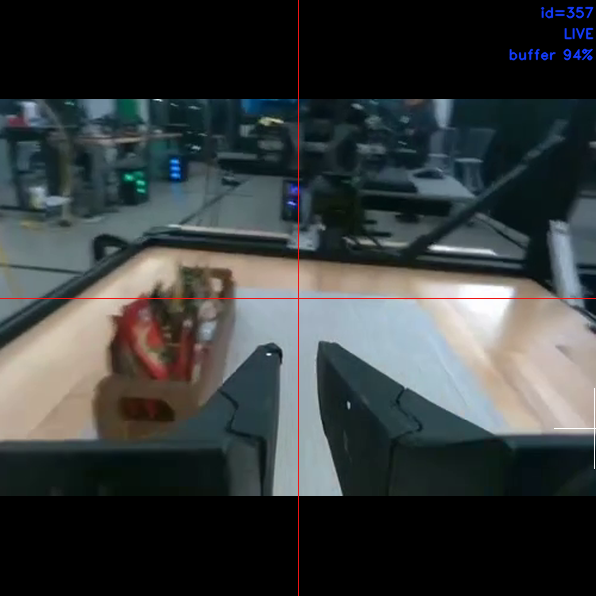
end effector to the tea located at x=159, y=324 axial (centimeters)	19
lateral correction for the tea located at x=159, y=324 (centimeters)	9 to the left
